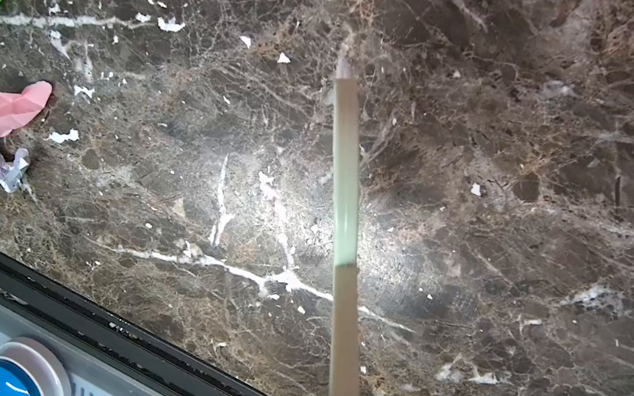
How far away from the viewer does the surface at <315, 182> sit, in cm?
27.0

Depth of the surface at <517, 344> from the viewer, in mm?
253

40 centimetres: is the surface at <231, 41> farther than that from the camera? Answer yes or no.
No.

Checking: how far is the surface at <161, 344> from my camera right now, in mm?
354

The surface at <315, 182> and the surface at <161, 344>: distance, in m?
0.215

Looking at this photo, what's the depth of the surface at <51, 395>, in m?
0.383

